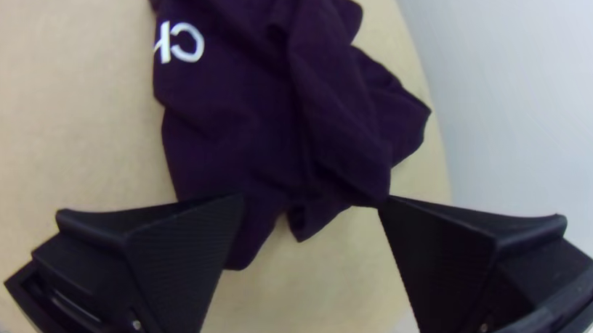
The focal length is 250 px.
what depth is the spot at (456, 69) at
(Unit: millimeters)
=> 404 millimeters
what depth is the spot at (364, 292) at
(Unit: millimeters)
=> 269 millimeters
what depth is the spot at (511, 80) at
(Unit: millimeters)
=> 322 millimeters
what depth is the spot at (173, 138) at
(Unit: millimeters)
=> 134 millimeters
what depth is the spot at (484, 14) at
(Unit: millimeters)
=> 301 millimeters
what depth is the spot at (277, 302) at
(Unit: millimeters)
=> 202 millimeters
